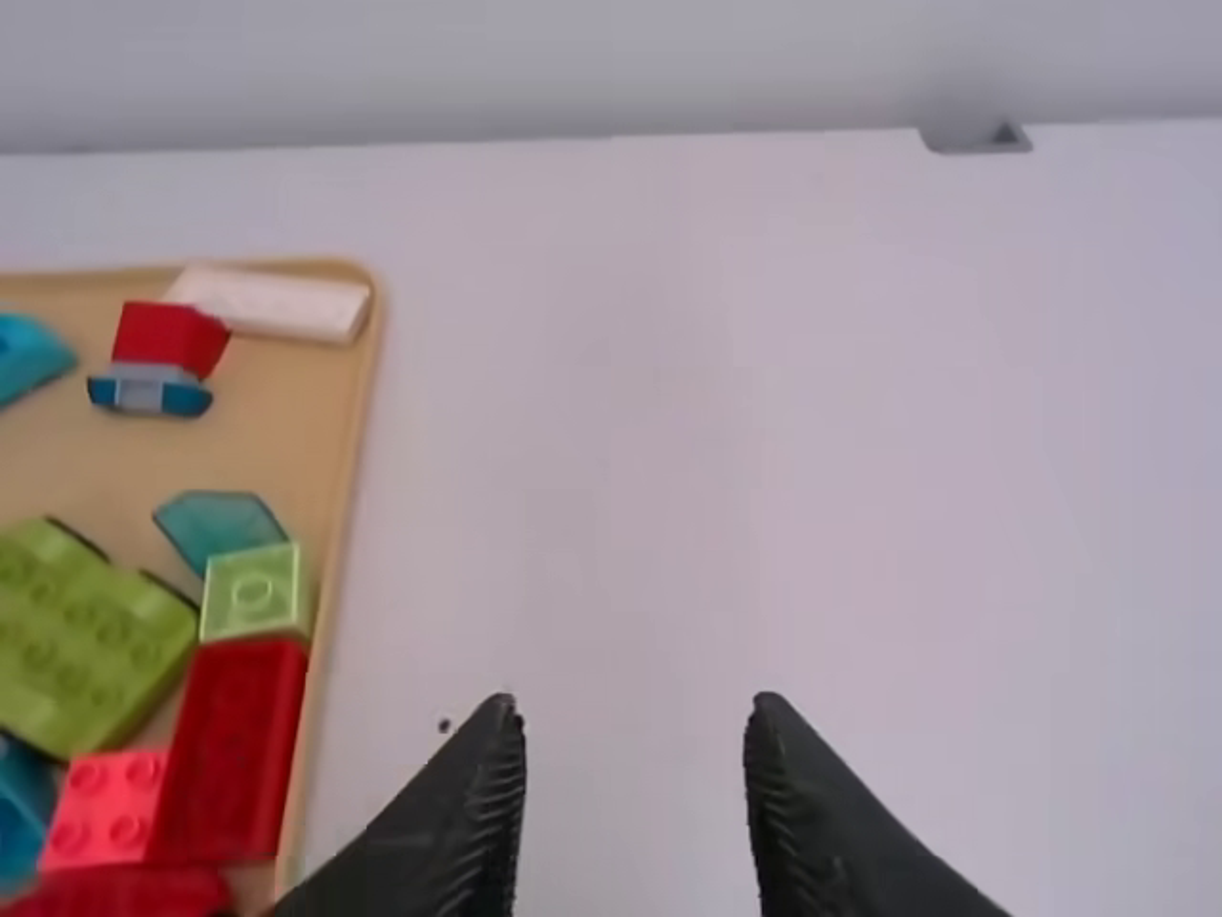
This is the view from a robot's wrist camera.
Suppose the image is rotated 180 degrees. Which of the red block at column 231, row 751 or the lime-green block at column 254, row 595 would end up nearer the top edge? the red block
Suppose a fan blew on the lime-green block at column 254, row 595 from the side that faces away from the centre of the picture. Which way would it get pushed, right or left? right
